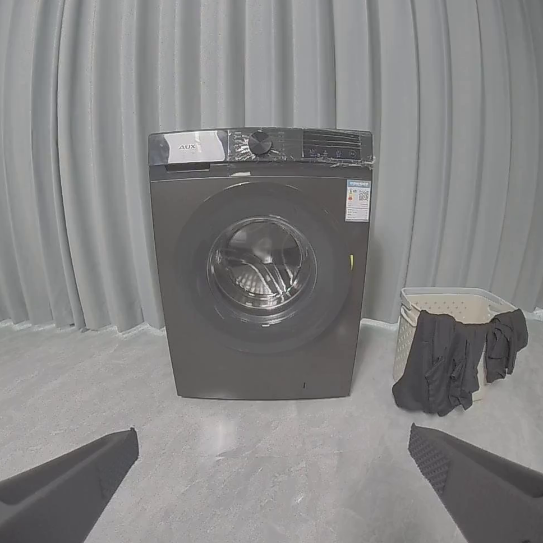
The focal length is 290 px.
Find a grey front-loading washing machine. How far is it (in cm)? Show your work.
Position in the image: (258, 214)
Edges: (157, 265), (365, 261)
Span in the image = √((365 − 157)² + (265 − 261)²) = 208 px
True span ≈ 58.0 cm
Depth = focal length × true span / span in the image = 290 × 58.0 / 208 = 80.9 cm
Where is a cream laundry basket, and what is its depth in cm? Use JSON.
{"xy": [467, 303], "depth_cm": 98.5}
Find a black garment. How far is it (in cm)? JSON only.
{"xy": [437, 381], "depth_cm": 73.9}
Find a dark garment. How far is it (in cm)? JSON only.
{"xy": [509, 333], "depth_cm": 72.9}
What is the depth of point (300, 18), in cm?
98.4
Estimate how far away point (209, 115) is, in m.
1.123
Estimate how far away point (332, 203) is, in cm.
73.2
